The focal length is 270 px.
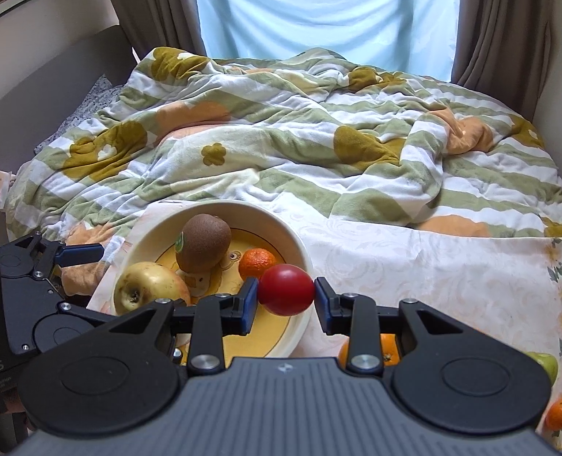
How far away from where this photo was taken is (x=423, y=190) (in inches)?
18.63

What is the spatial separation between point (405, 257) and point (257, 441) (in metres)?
0.257

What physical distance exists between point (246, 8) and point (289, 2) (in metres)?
0.226

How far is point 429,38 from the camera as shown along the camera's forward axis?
921 mm

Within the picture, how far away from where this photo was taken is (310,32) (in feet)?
3.536

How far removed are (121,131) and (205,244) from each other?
2.460ft

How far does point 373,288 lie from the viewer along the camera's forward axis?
242 mm

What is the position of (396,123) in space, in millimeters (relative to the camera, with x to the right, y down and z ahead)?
(325, -291, 676)

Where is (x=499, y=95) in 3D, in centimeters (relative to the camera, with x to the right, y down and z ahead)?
(102.2, -60.7, 84.6)

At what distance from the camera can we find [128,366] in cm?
5.1

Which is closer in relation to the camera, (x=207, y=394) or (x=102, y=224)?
(x=207, y=394)

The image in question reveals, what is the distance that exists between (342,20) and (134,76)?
960 mm

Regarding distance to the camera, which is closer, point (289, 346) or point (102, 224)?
point (289, 346)

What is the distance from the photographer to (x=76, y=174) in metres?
0.670

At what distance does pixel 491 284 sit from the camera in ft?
0.727

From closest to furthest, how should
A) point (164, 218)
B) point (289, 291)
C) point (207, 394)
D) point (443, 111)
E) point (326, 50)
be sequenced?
point (207, 394) < point (289, 291) < point (164, 218) < point (443, 111) < point (326, 50)

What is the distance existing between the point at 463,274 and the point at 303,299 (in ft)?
0.674

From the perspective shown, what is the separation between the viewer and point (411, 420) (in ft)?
0.122

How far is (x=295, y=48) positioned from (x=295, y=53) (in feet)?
0.095

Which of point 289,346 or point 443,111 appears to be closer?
point 289,346

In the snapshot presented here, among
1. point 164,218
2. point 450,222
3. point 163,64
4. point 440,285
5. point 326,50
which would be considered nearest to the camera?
point 440,285

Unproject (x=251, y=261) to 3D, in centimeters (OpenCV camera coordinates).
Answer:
(-2.6, 2.9, 23.4)

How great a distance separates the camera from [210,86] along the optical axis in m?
0.728
